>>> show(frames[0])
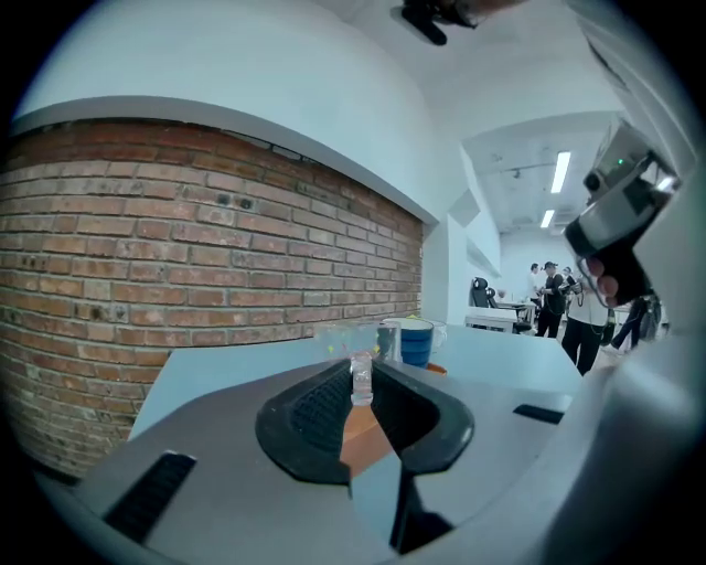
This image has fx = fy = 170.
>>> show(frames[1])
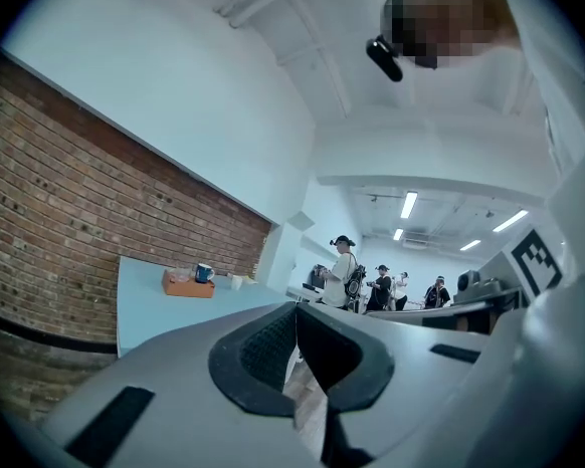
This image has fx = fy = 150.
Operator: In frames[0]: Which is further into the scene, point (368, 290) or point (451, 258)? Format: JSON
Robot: {"estimate": "point (451, 258)"}
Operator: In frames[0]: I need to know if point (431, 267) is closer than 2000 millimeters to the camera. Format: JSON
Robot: {"estimate": true}
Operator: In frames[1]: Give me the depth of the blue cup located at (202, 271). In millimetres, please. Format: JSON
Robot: {"estimate_mm": 681}
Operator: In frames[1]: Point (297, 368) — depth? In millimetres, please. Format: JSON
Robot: {"estimate_mm": 1246}
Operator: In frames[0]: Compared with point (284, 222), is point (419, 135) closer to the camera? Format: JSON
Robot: {"estimate": false}
